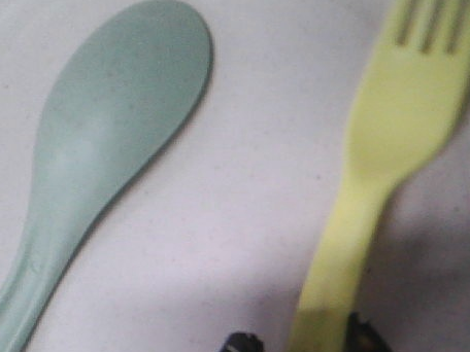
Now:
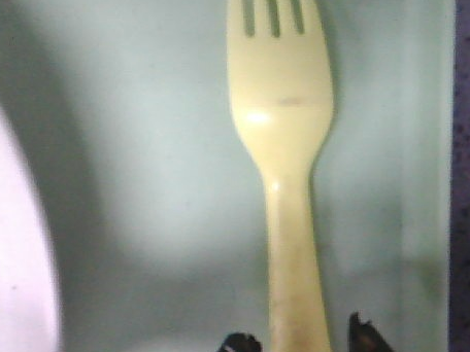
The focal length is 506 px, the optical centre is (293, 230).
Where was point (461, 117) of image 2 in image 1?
out of view
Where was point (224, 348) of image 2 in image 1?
on the gripper
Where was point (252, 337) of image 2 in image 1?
on the gripper
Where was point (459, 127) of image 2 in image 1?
out of view
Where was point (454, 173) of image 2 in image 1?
out of view
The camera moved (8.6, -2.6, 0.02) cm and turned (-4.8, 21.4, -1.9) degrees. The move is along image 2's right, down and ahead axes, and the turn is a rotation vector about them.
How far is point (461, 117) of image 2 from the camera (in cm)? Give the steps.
Match in image 1: out of view, so can't triangulate
Estimated depth: about 14.6 cm
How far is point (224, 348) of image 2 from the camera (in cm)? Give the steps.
Match in image 1: it moves with the camera, so can't triangulate
Estimated depth: about 10.4 cm
